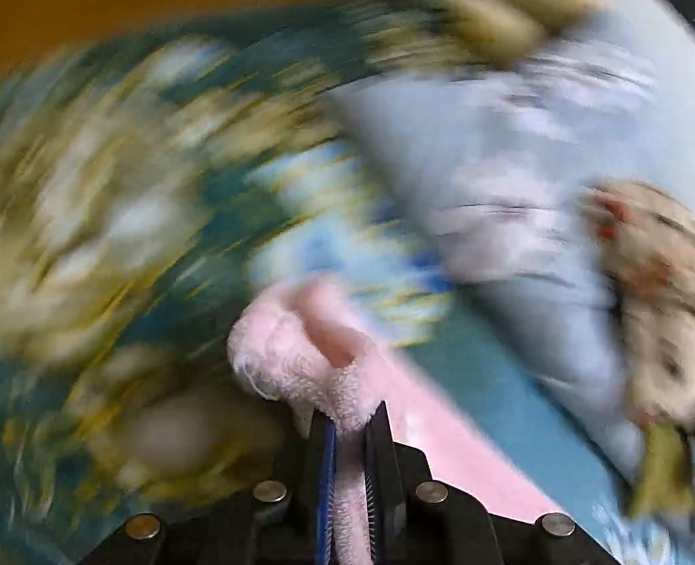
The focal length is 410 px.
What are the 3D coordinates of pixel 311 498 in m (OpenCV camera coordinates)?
(-0.007, 0.042, 0.072)

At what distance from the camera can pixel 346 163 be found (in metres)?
0.36

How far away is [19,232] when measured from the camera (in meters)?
0.20

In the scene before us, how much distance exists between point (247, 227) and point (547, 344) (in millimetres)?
246

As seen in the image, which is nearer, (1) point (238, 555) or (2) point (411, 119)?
(1) point (238, 555)

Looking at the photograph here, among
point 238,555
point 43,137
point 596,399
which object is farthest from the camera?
point 596,399

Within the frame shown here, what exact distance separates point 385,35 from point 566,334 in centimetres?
54.6

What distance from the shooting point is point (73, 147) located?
240mm

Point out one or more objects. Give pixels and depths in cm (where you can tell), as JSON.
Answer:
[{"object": "bedspread", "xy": [69, 233], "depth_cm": 21.3}, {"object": "pink garment", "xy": [310, 359]}]

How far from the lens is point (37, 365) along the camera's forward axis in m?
0.17

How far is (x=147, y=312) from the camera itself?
0.711 ft

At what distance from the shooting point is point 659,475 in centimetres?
28.0

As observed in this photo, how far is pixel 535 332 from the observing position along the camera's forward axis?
301mm

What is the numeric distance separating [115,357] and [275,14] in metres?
0.49

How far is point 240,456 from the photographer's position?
20.1 centimetres

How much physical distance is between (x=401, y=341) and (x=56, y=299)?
229mm

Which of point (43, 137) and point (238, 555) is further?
point (43, 137)

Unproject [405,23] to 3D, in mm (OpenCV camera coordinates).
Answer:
(113, -502, 675)
